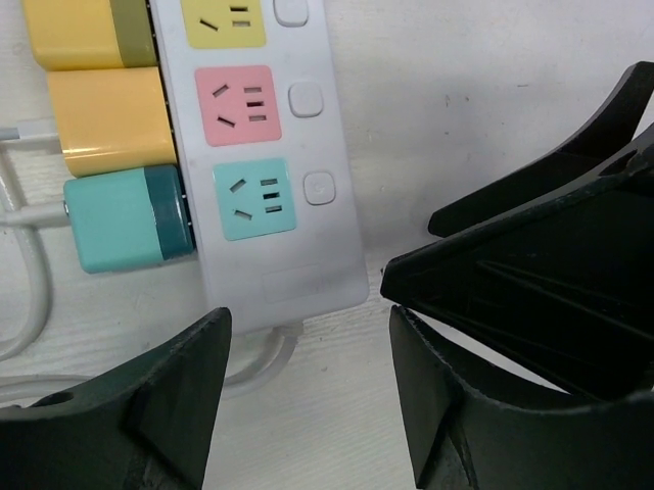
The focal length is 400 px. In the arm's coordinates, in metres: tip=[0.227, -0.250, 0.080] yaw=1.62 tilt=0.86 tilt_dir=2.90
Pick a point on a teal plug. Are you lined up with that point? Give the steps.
Teal plug: at (128, 214)
Going straight down, the gripper lands at: (287, 298)
Error right in the picture ≈ -0.067 m
Error up in the picture ≈ 0.037 m
Picture right, in the arm's axes = (cos(yaw), sin(yaw)) = (cos(1.62), sin(1.62)) = (-0.049, 0.999)
Picture up, in the arm's axes = (-sin(yaw), cos(yaw)) = (-0.999, -0.049)
Move = error right * picture right + error up * picture up = -0.067 * (-0.049, 0.999) + 0.037 * (-0.999, -0.049) = (-0.034, -0.069) m
Goal = tip + move = (0.227, -0.250) + (-0.034, -0.069) = (0.193, -0.319) m
Length of the move = sqrt((-0.034)^2 + (-0.069)^2) = 0.077 m
Lined up (within 0.02 m)? 0.077 >= 0.02, so no
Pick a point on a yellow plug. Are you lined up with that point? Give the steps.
Yellow plug: at (109, 111)
Going straight down, the gripper lands at: (287, 298)
Error right in the picture ≈ -0.074 m
Error up in the picture ≈ 0.079 m
Picture right, in the arm's axes = (cos(yaw), sin(yaw)) = (cos(1.62), sin(1.62)) = (-0.049, 0.999)
Picture up, in the arm's axes = (-sin(yaw), cos(yaw)) = (-0.999, -0.049)
Move = error right * picture right + error up * picture up = -0.074 * (-0.049, 0.999) + 0.079 * (-0.999, -0.049) = (-0.075, -0.078) m
Goal = tip + move = (0.227, -0.250) + (-0.075, -0.078) = (0.152, -0.328) m
Length of the move = sqrt((-0.075)^2 + (-0.078)^2) = 0.108 m
Lined up (within 0.02 m)? 0.108 >= 0.02, so no
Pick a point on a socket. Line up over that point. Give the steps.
Socket: at (252, 189)
Going straight down, the gripper lands at: (287, 298)
Error right in the picture ≈ -0.017 m
Error up in the picture ≈ 0.050 m
Picture right, in the arm's axes = (cos(yaw), sin(yaw)) = (cos(1.62), sin(1.62)) = (-0.049, 0.999)
Picture up, in the arm's axes = (-sin(yaw), cos(yaw)) = (-0.999, -0.049)
Move = error right * picture right + error up * picture up = -0.017 * (-0.049, 0.999) + 0.050 * (-0.999, -0.049) = (-0.049, -0.019) m
Goal = tip + move = (0.227, -0.250) + (-0.049, -0.019) = (0.178, -0.269) m
Length of the move = sqrt((-0.049)^2 + (-0.019)^2) = 0.053 m
Lined up already (within 0.02 m)? 0.053 >= 0.02, so no
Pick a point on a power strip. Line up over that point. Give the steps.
Power strip: at (248, 68)
Going straight down, the gripper lands at: (287, 298)
Error right in the picture ≈ -0.019 m
Error up in the picture ≈ 0.104 m
Picture right, in the arm's axes = (cos(yaw), sin(yaw)) = (cos(1.62), sin(1.62)) = (-0.049, 0.999)
Picture up, in the arm's axes = (-sin(yaw), cos(yaw)) = (-0.999, -0.049)
Move = error right * picture right + error up * picture up = -0.019 * (-0.049, 0.999) + 0.104 * (-0.999, -0.049) = (-0.103, -0.024) m
Goal = tip + move = (0.227, -0.250) + (-0.103, -0.024) = (0.124, -0.274) m
Length of the move = sqrt((-0.103)^2 + (-0.024)^2) = 0.106 m
Lined up already (within 0.02 m)? 0.106 >= 0.02, so no
